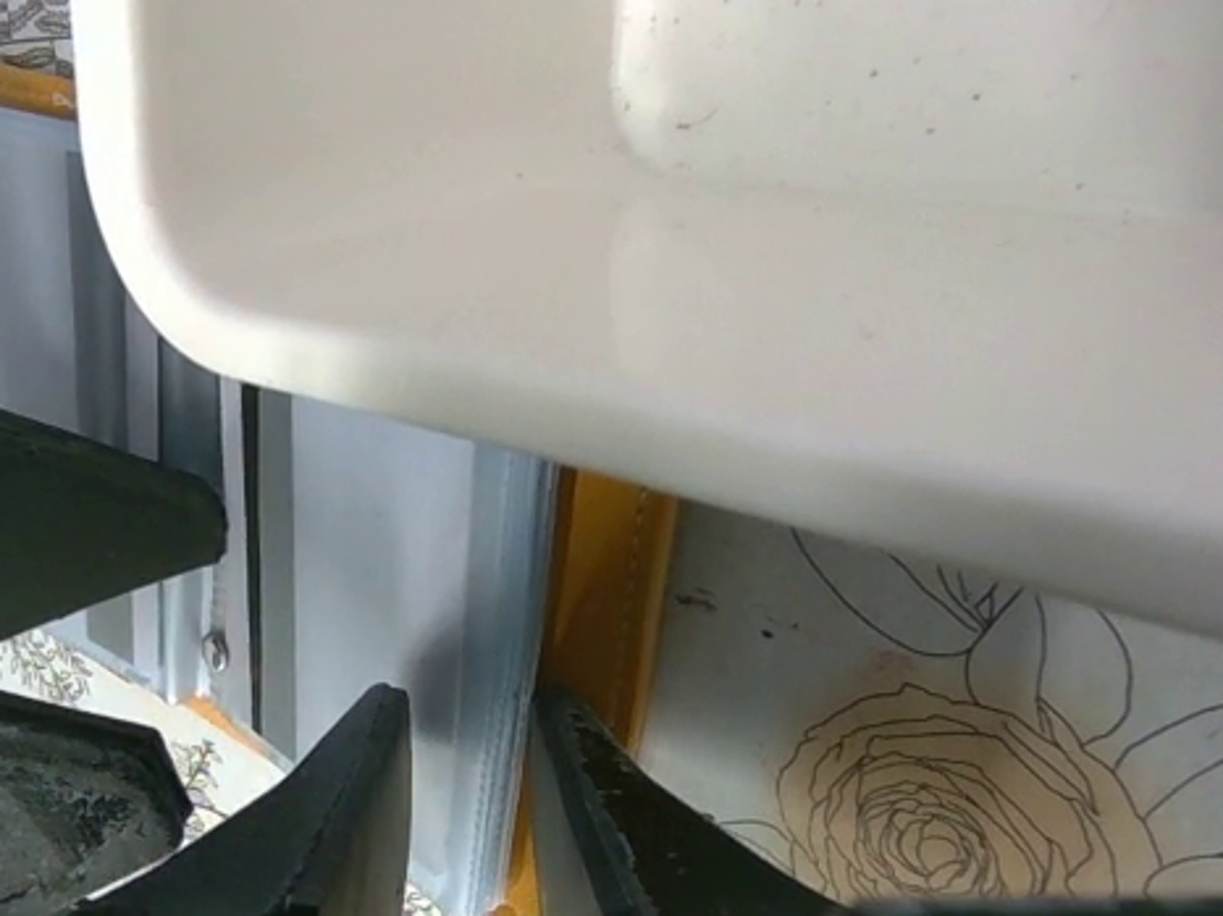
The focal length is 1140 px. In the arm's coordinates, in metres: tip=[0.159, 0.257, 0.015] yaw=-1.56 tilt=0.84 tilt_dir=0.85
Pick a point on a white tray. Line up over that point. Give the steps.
White tray: at (762, 140)
Where the gripper would land: (469, 711)
Offset right in the picture ≈ 0.033 m
Offset up in the picture ≈ 0.070 m
Picture right, in the arm's axes = (cos(yaw), sin(yaw)) = (cos(-1.56), sin(-1.56)) = (0.011, -1.000)
Picture up, in the arm's axes = (-sin(yaw), cos(yaw)) = (1.000, 0.011)
Move = offset right * picture right + offset up * picture up = 0.033 * (0.011, -1.000) + 0.070 * (1.000, 0.011) = (0.070, -0.032) m
Goal = tip + move = (0.159, 0.257) + (0.070, -0.032) = (0.229, 0.225) m
Distance to move = sqrt(0.070^2 + (-0.032)^2) = 0.077 m
Already lined up (within 0.02 m)? 0.077 >= 0.02, so no
